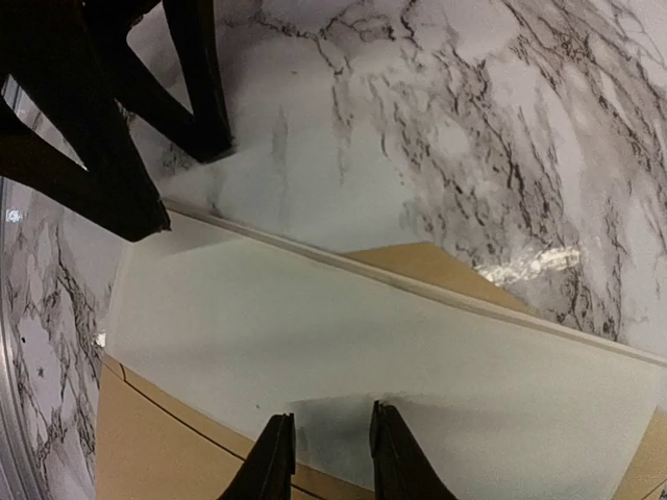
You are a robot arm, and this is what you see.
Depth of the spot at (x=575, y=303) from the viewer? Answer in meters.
0.086 meters
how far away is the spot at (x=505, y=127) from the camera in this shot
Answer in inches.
3.8 inches
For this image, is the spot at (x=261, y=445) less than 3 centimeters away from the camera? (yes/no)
No
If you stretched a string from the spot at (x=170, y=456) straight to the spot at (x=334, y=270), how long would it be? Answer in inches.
3.7 inches
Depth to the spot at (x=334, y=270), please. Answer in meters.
0.105 meters
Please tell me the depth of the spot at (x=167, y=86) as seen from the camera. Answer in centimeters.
13.2 centimeters
